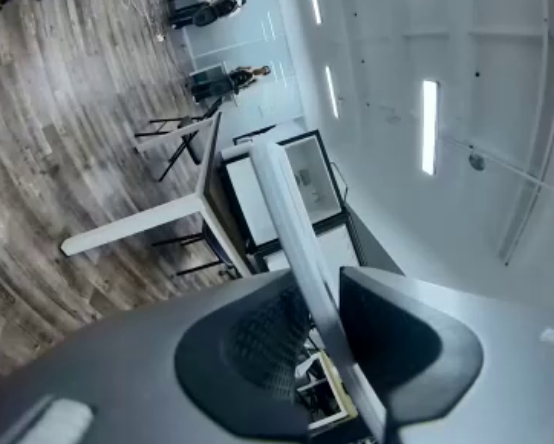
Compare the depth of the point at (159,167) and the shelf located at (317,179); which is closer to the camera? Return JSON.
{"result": "shelf located at (317,179)"}
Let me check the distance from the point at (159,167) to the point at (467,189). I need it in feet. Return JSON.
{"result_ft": 12.3}
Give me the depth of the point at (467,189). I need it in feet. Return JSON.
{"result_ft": 8.3}
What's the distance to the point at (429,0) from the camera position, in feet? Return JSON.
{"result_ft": 5.4}
